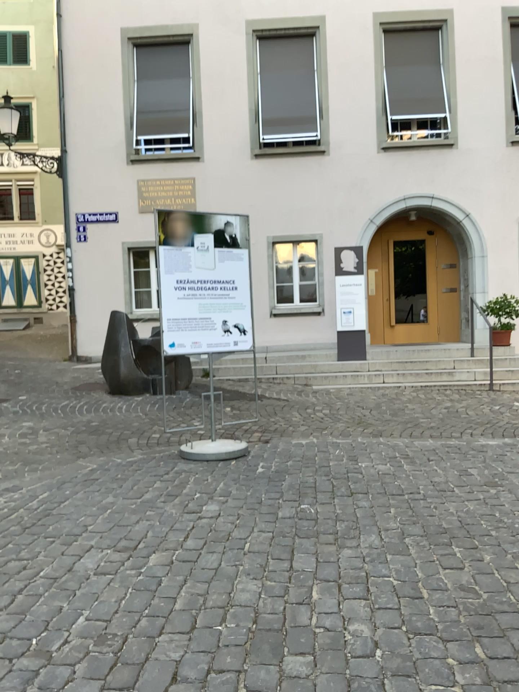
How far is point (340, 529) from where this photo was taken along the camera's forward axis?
3.19 meters

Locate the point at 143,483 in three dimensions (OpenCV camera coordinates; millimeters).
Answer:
(-810, 1024, 4086)

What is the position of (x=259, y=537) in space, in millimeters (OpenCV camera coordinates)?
(6, 1065, 3096)

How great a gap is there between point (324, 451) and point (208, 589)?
245cm

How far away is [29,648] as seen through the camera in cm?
214

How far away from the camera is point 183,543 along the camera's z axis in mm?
3037

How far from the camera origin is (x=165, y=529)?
3.22 metres

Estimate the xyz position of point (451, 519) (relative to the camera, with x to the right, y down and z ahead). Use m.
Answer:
(1.10, 1.03, 3.32)

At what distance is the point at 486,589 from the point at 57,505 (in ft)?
8.26

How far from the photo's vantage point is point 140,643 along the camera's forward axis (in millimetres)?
2166

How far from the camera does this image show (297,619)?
2295 mm

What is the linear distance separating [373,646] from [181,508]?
1.72 m

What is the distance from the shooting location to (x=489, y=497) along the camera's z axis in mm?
3652

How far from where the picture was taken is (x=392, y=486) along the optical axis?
3.94 metres

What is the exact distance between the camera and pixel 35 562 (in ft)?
9.30
